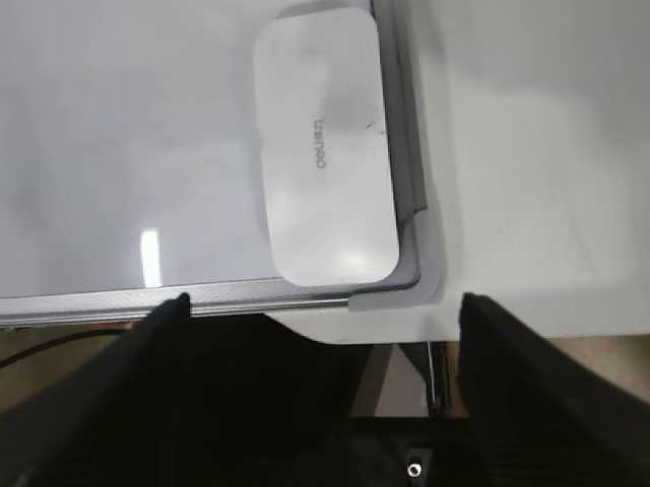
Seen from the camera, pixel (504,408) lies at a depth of 96 mm.
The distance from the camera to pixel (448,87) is 256 mm.
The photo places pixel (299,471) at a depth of 279 mm.
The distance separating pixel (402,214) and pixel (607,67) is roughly 120 mm.
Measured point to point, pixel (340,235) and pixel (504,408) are 139 mm apart.
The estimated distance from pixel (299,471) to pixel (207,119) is 201 mm.
